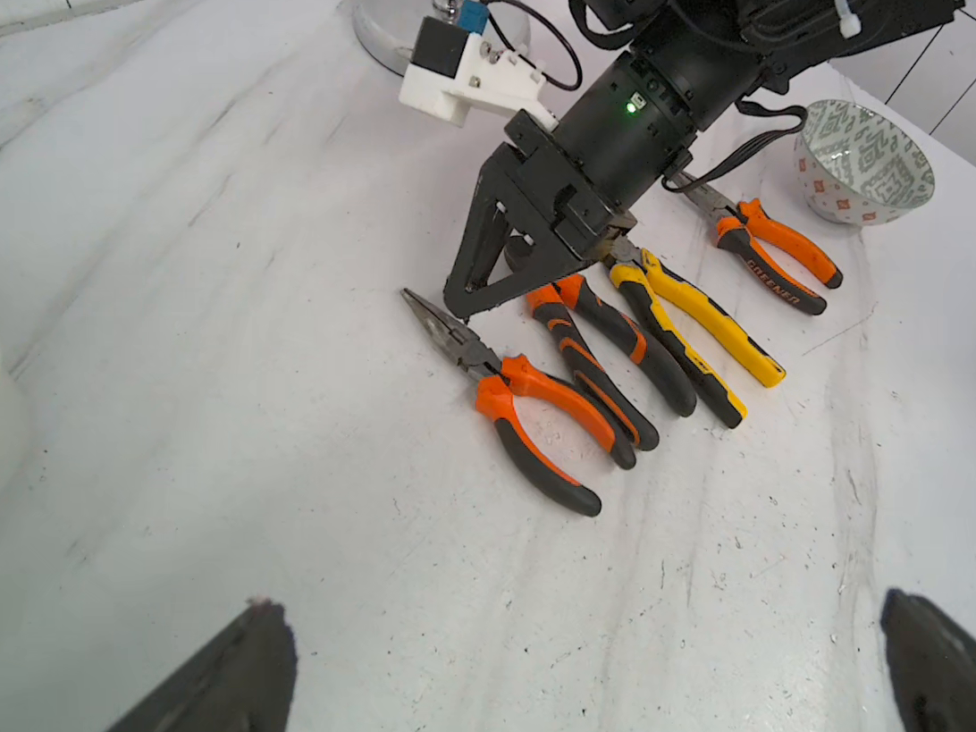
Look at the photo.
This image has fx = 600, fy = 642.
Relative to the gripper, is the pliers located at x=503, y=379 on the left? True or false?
True.
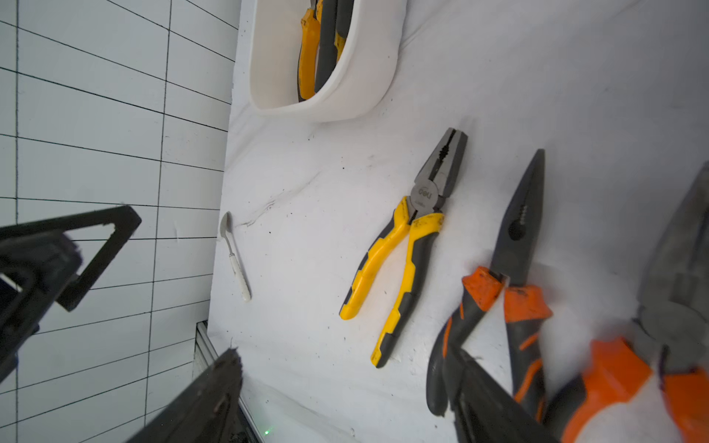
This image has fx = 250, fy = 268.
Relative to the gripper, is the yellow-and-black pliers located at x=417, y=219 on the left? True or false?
False.
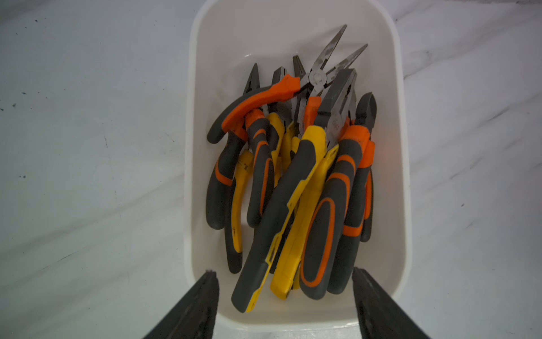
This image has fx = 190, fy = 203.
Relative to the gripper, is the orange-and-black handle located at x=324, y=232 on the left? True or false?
False.
